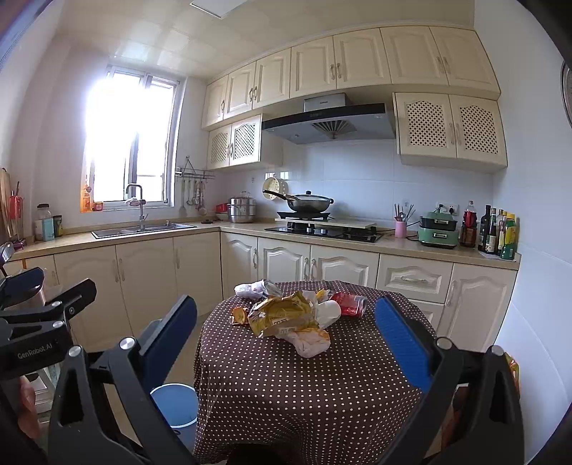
Distance from camera: which is greater, the red can at pixel (x=350, y=305) or the trash at pixel (x=296, y=315)?
Answer:
red can
Checking: how far is the spot at pixel (x=237, y=137) from my camera right now, in m? No need to be exact.
Answer:
1.89
Which is nearer in depth, the spot at pixel (x=238, y=167) or the spot at pixel (x=290, y=347)?
Answer:
spot at pixel (x=290, y=347)
Tell me: the spot at pixel (x=106, y=202) or the bucket at pixel (x=175, y=404), which is nearer the camera?
Answer:
bucket at pixel (x=175, y=404)
Looking at this photo, would you say the spot at pixel (x=440, y=315) is nearer to the camera than the spot at pixel (x=244, y=62)? Reply YES or NO.
Answer:
YES
the depth at the spot at pixel (x=328, y=150), in m? No need to be exact.
Answer:
1.73
Measure how far the red can at pixel (x=350, y=305) and the bucket at pixel (x=175, y=404) are from each other. Answer in m. No need to be exact.
Answer:
0.87
